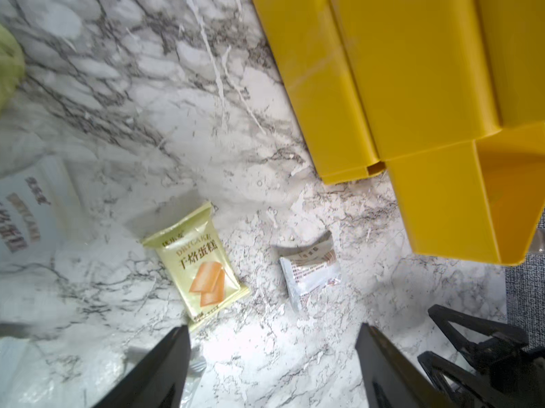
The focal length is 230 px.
depth reading for the white packet at [310, 272] = 8.3 inches
the pale yellow packet at [201, 272] distance to camera = 6.6 inches
camera depth of the spot at [401, 118] = 6.1 inches
